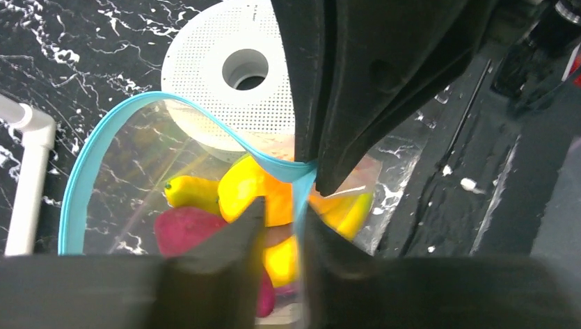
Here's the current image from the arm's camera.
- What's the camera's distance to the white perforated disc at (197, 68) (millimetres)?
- Looks like 349 mm.
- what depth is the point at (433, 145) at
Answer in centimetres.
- I'd estimate 37.7 cm.
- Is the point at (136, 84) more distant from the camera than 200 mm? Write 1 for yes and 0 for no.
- 1
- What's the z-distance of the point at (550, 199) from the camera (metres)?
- 0.348 m from the camera.
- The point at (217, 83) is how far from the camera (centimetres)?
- The camera is 34.2 cm from the point at (217, 83).
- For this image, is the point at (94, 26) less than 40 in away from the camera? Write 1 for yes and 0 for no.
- 1
